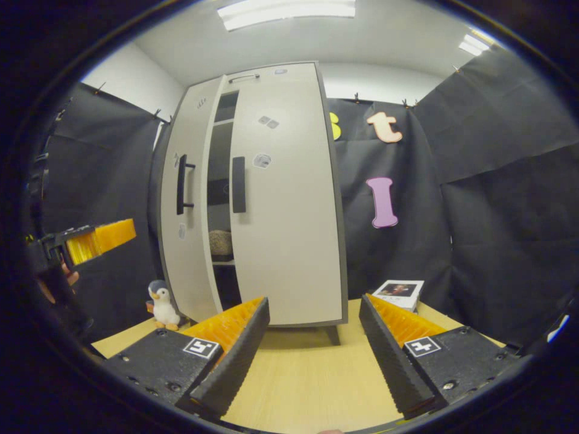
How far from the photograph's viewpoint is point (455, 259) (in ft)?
2.585

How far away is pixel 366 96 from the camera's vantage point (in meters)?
1.042

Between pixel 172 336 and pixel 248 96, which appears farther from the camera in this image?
pixel 248 96

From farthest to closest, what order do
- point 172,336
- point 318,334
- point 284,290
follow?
point 318,334 > point 284,290 > point 172,336

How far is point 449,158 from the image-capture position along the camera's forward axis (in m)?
0.753

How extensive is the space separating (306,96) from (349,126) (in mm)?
671

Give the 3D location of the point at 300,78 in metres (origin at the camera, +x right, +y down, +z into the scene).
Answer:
(0.019, -0.509, 0.471)

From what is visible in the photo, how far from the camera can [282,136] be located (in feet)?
1.454

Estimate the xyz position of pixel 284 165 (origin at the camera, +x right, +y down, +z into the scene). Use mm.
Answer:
(-12, -136, 437)

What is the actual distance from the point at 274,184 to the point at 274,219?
0.090m

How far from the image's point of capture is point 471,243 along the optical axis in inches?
26.65

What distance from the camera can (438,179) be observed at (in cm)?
86.4

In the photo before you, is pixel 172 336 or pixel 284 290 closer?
pixel 172 336

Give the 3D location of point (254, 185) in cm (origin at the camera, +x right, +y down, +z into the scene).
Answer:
(-8.1, -8.3, 43.7)

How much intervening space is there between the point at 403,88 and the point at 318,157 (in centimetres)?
142.9

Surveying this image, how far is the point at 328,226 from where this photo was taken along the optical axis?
0.431 metres

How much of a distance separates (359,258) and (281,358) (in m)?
0.676

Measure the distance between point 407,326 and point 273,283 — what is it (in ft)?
1.221

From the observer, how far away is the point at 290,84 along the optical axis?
0.468m

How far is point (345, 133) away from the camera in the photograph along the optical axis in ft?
3.277

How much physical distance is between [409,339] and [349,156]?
102.9 cm

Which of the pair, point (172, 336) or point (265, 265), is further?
point (265, 265)

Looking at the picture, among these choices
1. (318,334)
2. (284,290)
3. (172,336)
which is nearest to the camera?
(172,336)
